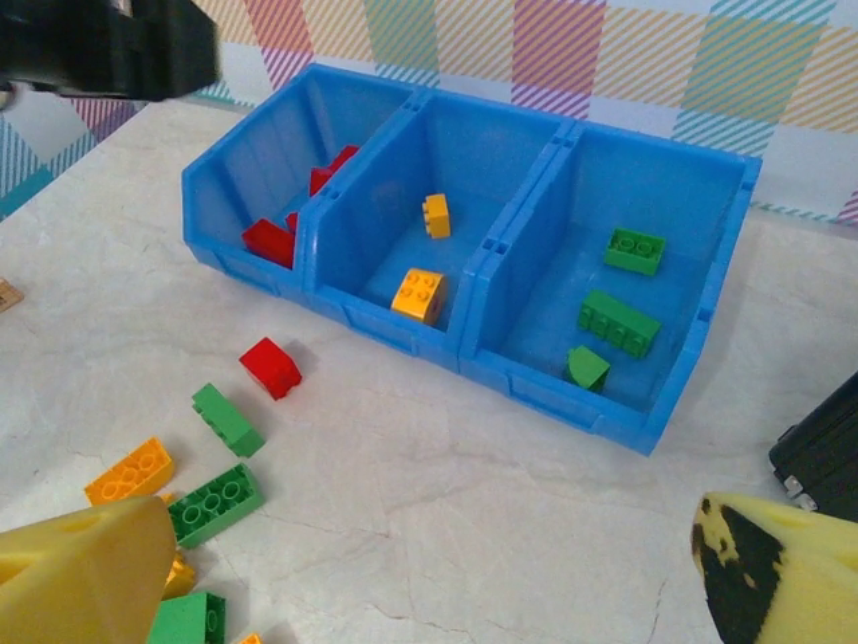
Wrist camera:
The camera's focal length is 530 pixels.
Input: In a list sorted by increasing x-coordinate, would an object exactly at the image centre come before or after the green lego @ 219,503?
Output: after
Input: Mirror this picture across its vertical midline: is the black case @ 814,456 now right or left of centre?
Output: left
